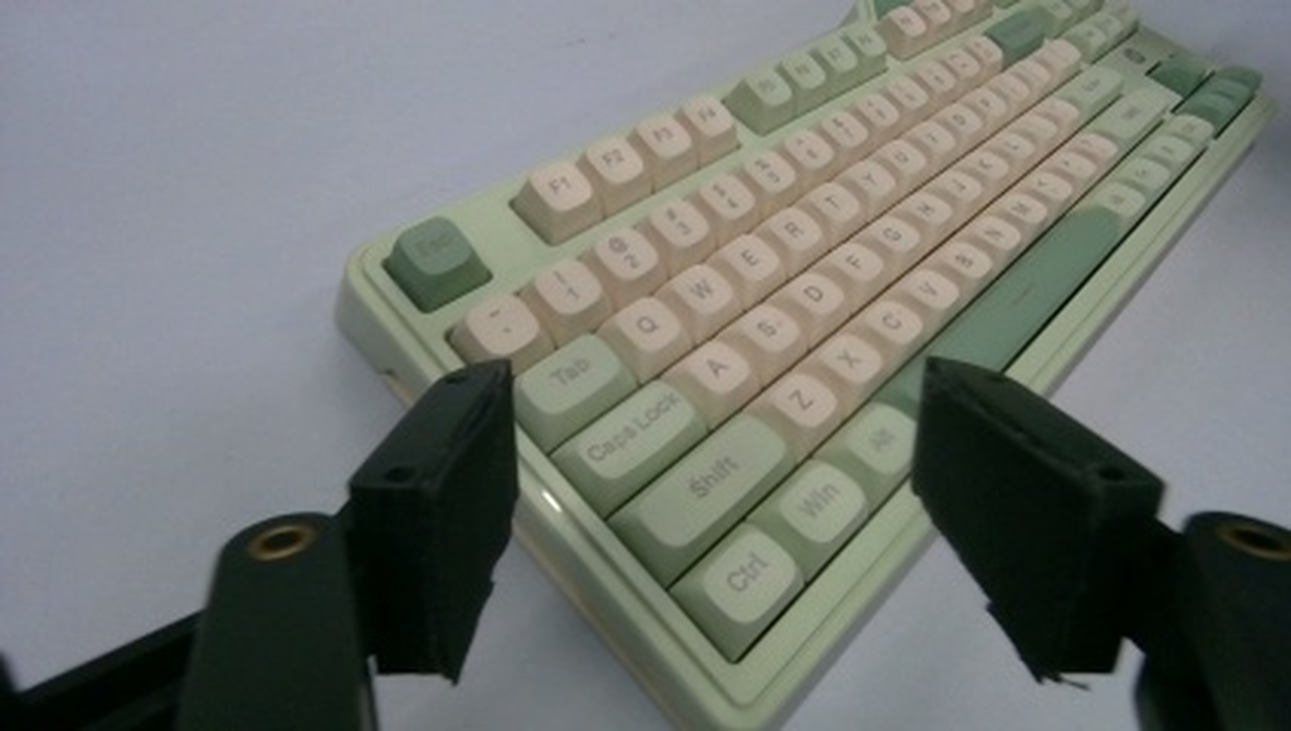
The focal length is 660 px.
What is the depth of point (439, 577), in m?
0.069
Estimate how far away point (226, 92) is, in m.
0.242
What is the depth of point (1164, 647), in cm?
6.4
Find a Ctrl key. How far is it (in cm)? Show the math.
Location: (741, 586)
Endpoints: (701, 627), (781, 547)
Size in pixels = sqrt((781 - 701)**2 + (627 - 547)**2) = 113 px
Physical size ~ 2.2 cm
Distance = focal length * physical size / size in pixels = 660 * 2.2 / 113 = 12.8 cm
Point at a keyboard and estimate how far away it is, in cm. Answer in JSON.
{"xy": [893, 205], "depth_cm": 20.7}
